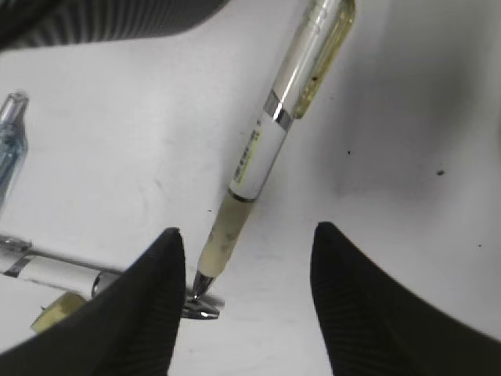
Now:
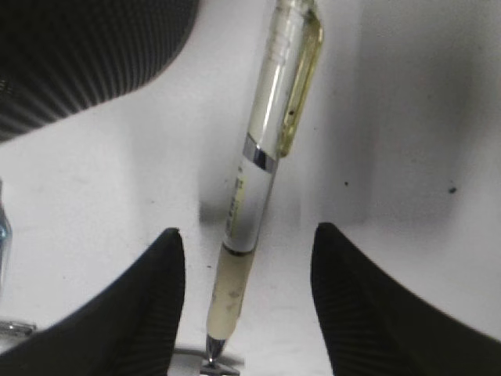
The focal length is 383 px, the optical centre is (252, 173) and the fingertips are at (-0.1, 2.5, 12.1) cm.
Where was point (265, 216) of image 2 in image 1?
[272, 170]
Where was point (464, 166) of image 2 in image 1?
[455, 152]
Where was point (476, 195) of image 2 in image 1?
[463, 180]
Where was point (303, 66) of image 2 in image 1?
[333, 37]
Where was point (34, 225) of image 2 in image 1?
[51, 145]
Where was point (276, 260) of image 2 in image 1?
[272, 213]
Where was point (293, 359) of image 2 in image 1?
[271, 306]
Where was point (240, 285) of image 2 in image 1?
[237, 229]
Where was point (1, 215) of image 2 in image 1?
[21, 132]
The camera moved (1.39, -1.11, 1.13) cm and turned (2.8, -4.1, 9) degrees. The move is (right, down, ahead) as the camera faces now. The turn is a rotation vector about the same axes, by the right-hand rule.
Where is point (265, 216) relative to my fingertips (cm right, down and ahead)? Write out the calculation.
In image 1: (272, 170)
Lens distortion: small
Without the rotation = (272, 170) rotated by (-2.8, 4.1, -9) degrees = (300, 183)
Disparity in x = 300 - 265 = 35 px
Pixels from centre = 300 - 252 = 48 px
Depth = (focal length * move right - pixels from centre * move ahead) / disparity = (383 * 1.39 - 48 * 1.13) / 35 = (532.37 - 54.24) / 35 = 478.13 / 35 = 13.7 cm
Right of the camera = (x - centre x) * depth / focal length = (265 - 252) * 13.7 / 383 = 0.5 cm
Down from the camera = (y - centre y) * depth / focal length = (216 - 173) * 13.7 / 383 = 1.5 cm
From the fingertips = (right, down, depth) - fingertips = (0.5, 1.5, 13.7) - (-0.1, 2.5, 12.1) = (0.6, -1.0, 1.6) cm
Would the fingertips close on that exact spot? no
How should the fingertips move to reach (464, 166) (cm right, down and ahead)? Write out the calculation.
In image 1: (455, 152)
Lens distortion: small
Without the rotation = (455, 152) rotated by (-2.8, 4.1, -9) degrees = (486, 135)
Disparity in y = 135 - 166 = -31 px
Pixels from centre = 135 - 173 = -38 px
Depth = (focal length * move down - pixels from centre * move ahead) / disparity = (383 * (-1.11) - (-38) * 1.13) / (-31) = (-425.13 - (-42.94)) / (-31) = -382.19 / (-31) = 12.3 cm
Right of the camera = (x - centre x) * depth / focal length = (464 - 252) * 12.3 / 383 = 6.8 cm
Down from the camera = (y - centre y) * depth / focal length = (166 - 173) * 12.3 / 383 = -0.2 cm
From the fingertips = (right, down, depth) - fingertips = (6.8, -0.2, 12.3) - (-0.1, 2.5, 12.1) = (6.9, -2.7, 0.2) cm
Would the fingertips close on that exact spot? no
